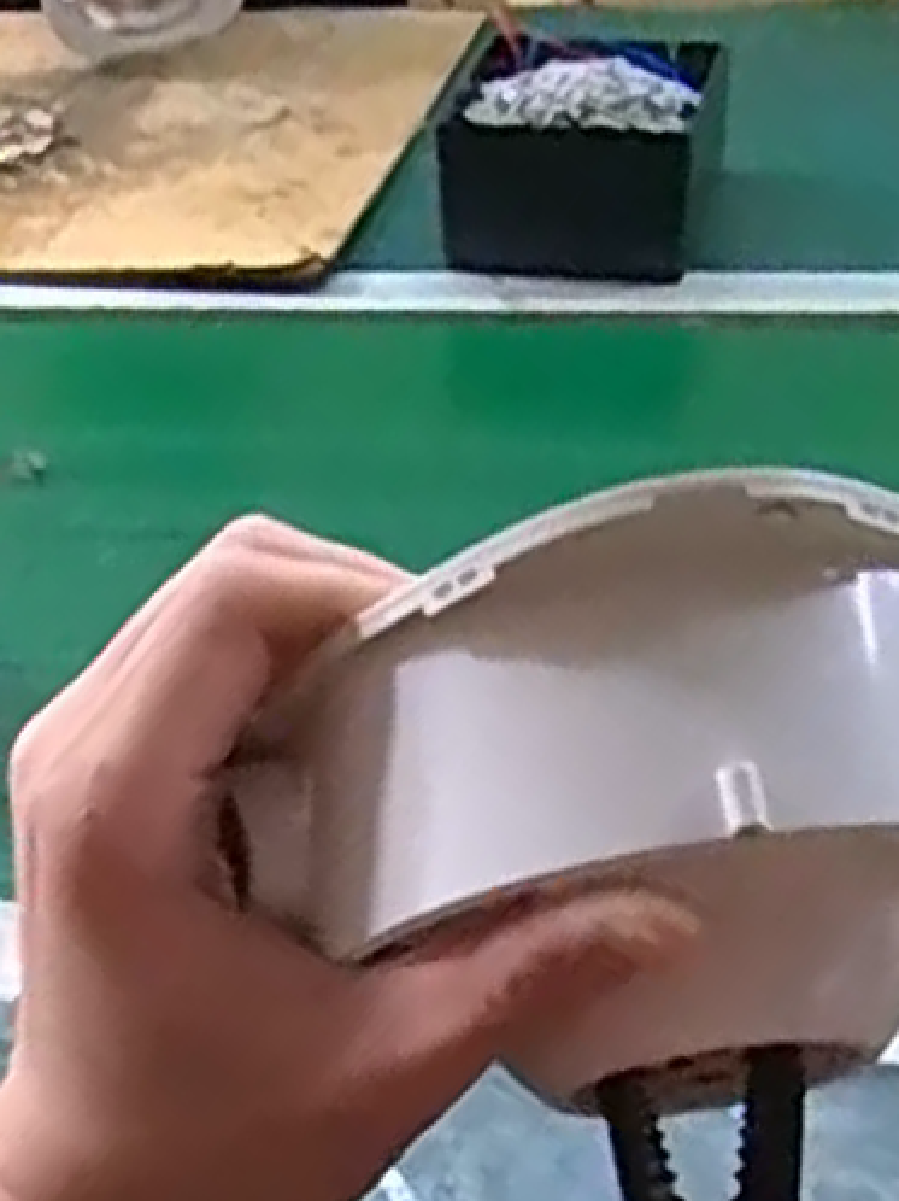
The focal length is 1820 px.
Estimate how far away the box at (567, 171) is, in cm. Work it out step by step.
Edge pixels: (435, 142), (723, 142)
Physical span ≈ 14.0 cm
Span in pixels = 723 − 435 = 288 px
Depth = focal length × physical span / span in pixels = 1820 × 14.0 / 288 = 88.5 cm
